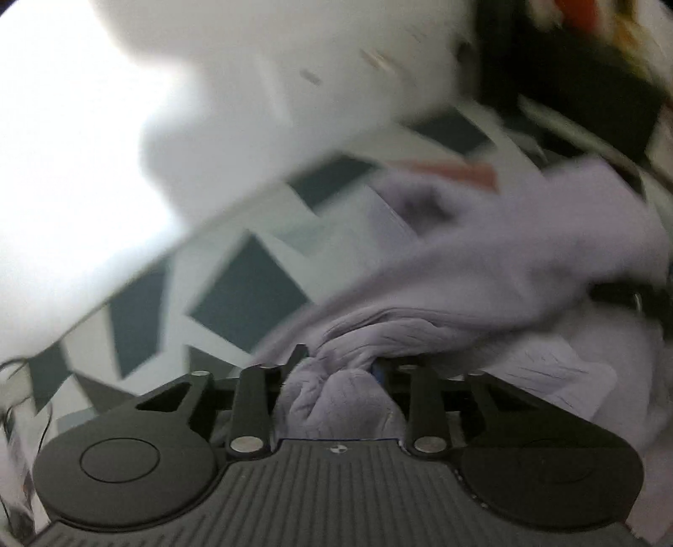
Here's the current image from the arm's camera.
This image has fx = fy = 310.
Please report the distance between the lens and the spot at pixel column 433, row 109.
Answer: Approximately 39.2 cm
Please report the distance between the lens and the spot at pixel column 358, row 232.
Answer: Approximately 28.5 cm
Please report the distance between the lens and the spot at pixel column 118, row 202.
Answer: Approximately 25.8 cm
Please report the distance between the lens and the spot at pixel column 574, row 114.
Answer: Approximately 33.8 cm
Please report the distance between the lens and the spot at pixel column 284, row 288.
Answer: Approximately 26.9 cm
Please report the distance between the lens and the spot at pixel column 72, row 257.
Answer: Approximately 25.4 cm
